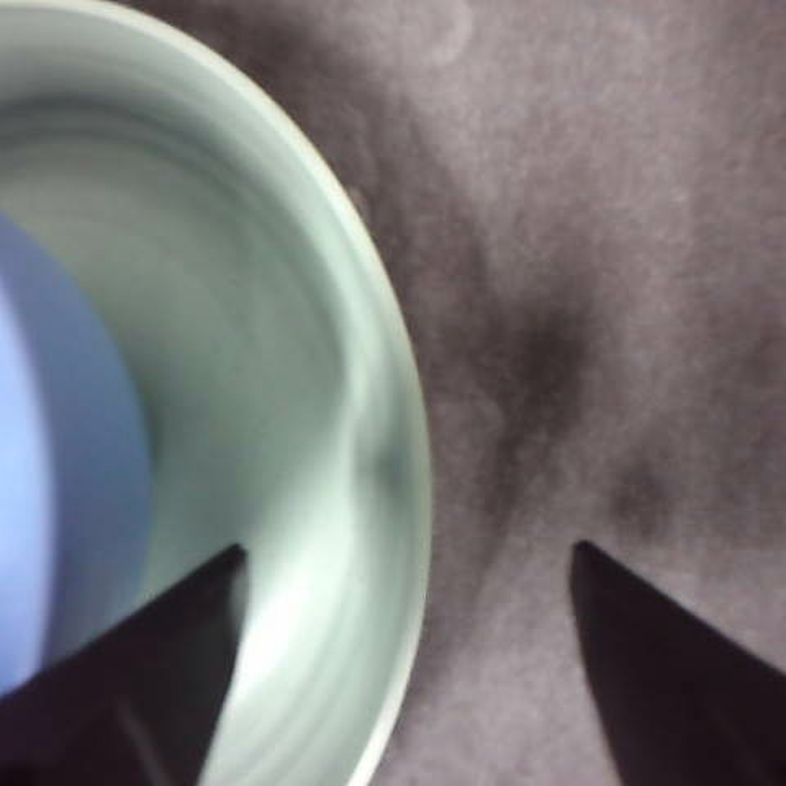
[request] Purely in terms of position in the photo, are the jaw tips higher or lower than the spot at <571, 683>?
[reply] Higher.
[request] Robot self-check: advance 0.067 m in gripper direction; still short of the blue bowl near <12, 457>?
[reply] No.
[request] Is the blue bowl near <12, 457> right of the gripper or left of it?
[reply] Left.
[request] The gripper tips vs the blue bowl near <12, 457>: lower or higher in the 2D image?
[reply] Lower.
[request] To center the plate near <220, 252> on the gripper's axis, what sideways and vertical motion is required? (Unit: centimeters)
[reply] 4.3 cm left and 4.1 cm up.
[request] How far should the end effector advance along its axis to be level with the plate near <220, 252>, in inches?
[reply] 2.4 in.
